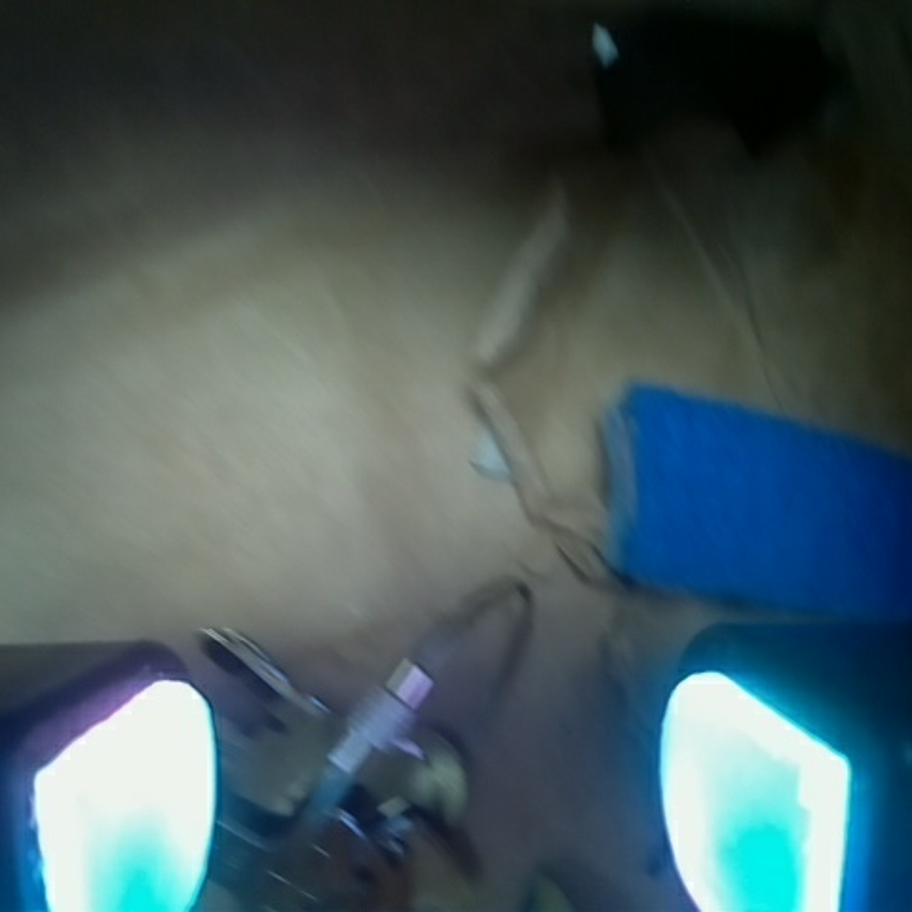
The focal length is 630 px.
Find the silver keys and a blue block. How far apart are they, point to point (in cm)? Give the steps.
Silver keys: pixel (342, 779), depth ~ 9.8 cm
Blue block: pixel (791, 512), depth ~ 8.9 cm
Offset across the image ~ 7.9 cm
Depth offset = 9.8 - 8.9 = 0.9 cm
Distance = sqrt(offset across the image**2 + depth offset**2) = sqrt(7.9**2 + 0.9**2) = 8.0 cm
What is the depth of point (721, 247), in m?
0.112
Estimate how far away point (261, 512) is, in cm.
10.3
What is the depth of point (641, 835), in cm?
10.4
